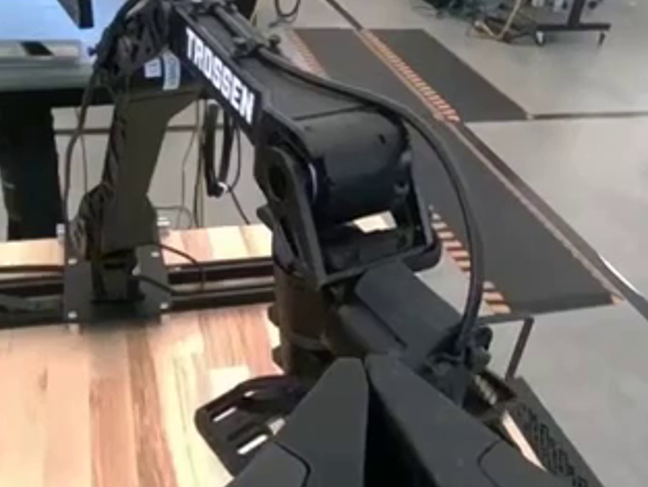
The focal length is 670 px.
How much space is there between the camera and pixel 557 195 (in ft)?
9.921

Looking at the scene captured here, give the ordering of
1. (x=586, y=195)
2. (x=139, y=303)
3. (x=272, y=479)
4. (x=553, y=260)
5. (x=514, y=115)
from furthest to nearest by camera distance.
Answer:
(x=514, y=115) → (x=586, y=195) → (x=553, y=260) → (x=139, y=303) → (x=272, y=479)

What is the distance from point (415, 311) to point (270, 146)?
4.48 inches

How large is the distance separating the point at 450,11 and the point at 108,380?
5100mm

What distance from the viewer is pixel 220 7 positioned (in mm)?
444

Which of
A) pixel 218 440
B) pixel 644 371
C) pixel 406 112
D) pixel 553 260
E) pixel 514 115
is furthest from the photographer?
pixel 514 115

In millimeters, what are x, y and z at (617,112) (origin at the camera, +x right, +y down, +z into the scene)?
(1679, -744, 3919)

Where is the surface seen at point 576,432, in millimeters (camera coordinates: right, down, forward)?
(701, 525, 1866)

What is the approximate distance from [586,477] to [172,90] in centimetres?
86.6

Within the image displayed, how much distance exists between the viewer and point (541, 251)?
2.621 metres

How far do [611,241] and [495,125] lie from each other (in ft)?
3.555

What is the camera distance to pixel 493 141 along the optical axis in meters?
3.424

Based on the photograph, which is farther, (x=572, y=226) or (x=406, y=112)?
(x=572, y=226)

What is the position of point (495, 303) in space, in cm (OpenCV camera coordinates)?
(58.8, 20.7, 232.1)

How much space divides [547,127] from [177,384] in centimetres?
332.3

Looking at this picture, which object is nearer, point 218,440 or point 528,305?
point 218,440

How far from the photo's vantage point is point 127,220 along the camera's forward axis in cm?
72.3

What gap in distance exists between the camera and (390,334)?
33.9 centimetres

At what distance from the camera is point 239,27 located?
42.3 cm

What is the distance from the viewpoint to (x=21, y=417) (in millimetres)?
672

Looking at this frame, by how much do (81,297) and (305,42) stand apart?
153.61 inches

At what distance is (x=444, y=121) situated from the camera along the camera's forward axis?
3592mm

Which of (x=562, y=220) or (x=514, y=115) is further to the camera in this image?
(x=514, y=115)
